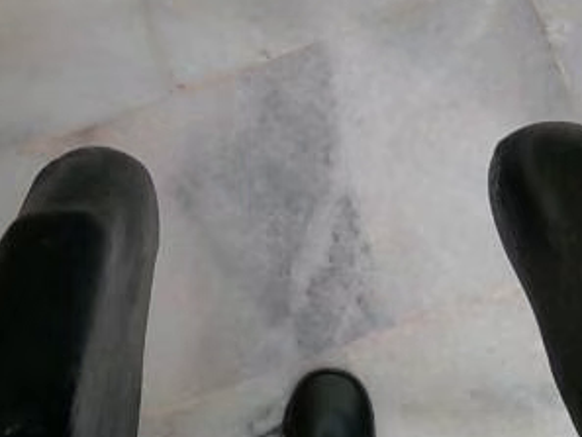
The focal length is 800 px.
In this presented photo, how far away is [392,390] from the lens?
2.181ft

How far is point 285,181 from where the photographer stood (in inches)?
26.69

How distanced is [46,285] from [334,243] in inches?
24.06

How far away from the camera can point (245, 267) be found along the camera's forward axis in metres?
0.68

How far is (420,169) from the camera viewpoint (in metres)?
0.68

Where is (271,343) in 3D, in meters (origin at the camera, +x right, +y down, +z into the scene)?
(-0.017, 0.104, 0.670)

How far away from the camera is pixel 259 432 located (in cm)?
66.7

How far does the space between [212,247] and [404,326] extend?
0.17 meters

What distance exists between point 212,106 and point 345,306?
0.20 m

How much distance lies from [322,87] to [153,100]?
14.8 cm

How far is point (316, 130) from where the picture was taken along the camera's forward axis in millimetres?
681

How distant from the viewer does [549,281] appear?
3.55 inches

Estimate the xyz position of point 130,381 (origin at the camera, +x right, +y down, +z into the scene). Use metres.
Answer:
(-0.017, 0.017, 0.082)

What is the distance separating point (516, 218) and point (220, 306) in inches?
23.06

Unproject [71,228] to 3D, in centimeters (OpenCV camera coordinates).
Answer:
(-2.0, 0.1, 7.1)

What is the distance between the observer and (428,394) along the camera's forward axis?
66.3 cm

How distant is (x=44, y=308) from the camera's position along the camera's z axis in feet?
0.21

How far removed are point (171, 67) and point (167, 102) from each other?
0.03 metres
